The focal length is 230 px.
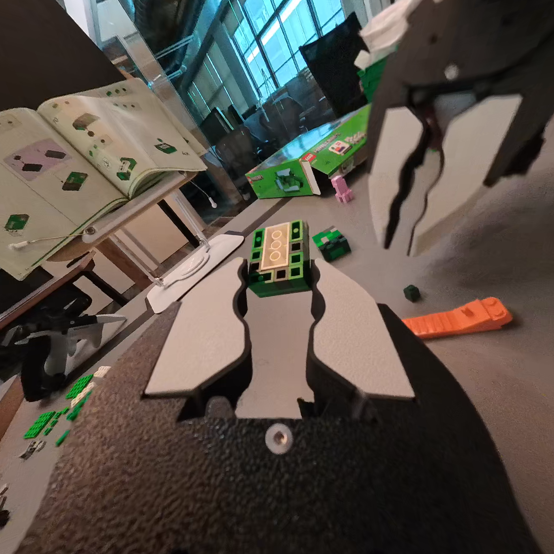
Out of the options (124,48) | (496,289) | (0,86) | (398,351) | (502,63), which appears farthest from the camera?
(124,48)

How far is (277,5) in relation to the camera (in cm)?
405.0

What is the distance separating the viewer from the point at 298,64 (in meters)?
4.381

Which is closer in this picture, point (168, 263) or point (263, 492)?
point (263, 492)

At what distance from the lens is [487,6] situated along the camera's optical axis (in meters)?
0.115

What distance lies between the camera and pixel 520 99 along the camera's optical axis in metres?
0.113

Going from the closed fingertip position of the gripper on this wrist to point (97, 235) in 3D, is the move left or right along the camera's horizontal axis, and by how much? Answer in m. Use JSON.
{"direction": "left", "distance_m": 0.286}

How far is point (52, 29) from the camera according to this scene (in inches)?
15.00

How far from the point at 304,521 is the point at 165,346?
57 millimetres

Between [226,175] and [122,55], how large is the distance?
6.060 ft

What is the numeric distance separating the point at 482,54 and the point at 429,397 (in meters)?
0.169

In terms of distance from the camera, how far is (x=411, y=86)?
0.473 feet

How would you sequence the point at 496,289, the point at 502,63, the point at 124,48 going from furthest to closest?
the point at 124,48 > the point at 496,289 > the point at 502,63

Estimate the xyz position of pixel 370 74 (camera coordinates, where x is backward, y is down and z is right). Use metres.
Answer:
(-0.561, -0.489, 0.225)

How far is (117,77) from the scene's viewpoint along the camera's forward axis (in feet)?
1.400

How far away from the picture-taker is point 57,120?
1.165 feet

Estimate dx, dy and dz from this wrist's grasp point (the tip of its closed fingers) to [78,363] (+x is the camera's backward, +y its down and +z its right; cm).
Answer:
(-29.0, 17.1, -37.1)

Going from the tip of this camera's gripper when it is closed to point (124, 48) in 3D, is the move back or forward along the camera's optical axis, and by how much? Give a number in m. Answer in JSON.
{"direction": "forward", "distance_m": 2.782}

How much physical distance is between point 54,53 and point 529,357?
688 millimetres

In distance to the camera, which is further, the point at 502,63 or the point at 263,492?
the point at 502,63

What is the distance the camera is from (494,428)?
111 millimetres

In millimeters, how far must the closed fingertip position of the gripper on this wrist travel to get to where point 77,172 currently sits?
398

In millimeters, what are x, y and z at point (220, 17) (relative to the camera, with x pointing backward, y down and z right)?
(-4385, -4902, -1059)

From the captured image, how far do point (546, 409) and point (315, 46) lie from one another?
158.5 centimetres

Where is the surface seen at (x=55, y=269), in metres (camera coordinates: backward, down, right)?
(-2.722, -0.086, -2.597)

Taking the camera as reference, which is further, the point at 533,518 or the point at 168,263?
the point at 168,263

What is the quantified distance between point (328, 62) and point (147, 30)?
4.673 metres
